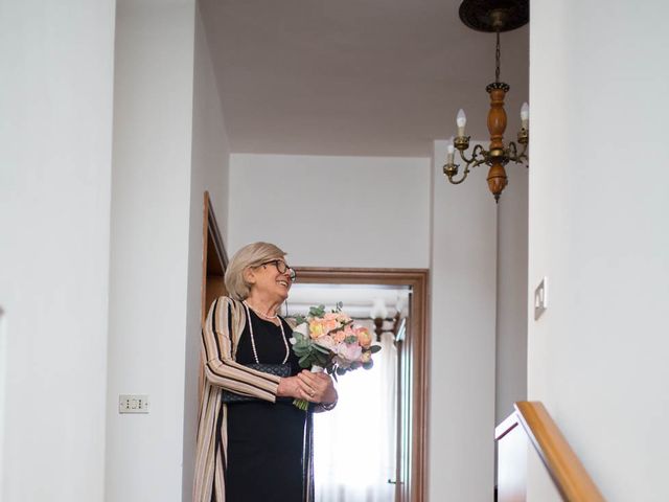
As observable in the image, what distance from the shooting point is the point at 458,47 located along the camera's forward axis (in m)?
5.21

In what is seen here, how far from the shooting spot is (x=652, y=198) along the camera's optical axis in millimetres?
2334

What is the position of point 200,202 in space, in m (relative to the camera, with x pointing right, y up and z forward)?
(-0.63, 0.23, 4.92)

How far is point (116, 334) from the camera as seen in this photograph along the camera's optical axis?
4.18m

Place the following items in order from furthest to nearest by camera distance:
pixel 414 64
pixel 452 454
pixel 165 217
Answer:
pixel 452 454
pixel 414 64
pixel 165 217

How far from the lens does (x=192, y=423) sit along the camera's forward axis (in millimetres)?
4531

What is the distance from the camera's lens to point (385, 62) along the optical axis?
545 centimetres

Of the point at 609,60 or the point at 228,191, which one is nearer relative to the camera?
the point at 609,60

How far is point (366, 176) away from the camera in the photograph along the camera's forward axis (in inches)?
278

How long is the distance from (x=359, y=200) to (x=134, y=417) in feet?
10.5

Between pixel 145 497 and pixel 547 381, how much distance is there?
203cm

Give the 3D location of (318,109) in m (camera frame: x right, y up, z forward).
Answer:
(-0.10, 0.84, 6.18)

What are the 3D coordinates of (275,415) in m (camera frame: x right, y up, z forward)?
(-0.20, -0.55, 3.51)

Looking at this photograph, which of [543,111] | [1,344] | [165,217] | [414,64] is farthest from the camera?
[414,64]

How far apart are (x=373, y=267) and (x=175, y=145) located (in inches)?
111

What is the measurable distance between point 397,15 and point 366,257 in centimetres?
238

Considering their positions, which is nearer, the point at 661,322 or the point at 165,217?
the point at 661,322

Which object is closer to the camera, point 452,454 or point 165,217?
point 165,217

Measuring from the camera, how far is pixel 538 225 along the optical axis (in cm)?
286

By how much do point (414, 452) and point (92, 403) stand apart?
14.0 feet

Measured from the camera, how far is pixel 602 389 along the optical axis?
2.31 metres

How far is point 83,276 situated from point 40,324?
35 cm

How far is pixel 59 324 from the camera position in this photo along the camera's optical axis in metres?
2.40
